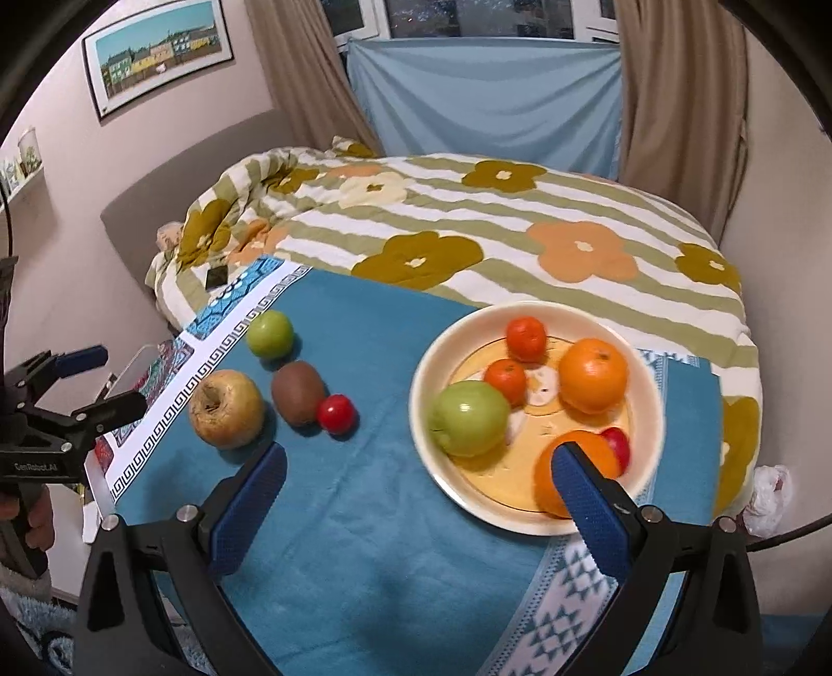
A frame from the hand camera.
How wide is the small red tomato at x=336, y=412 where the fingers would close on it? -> 3.1 cm
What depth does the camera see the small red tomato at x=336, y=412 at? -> 24.5 cm
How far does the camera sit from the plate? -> 27.9 cm
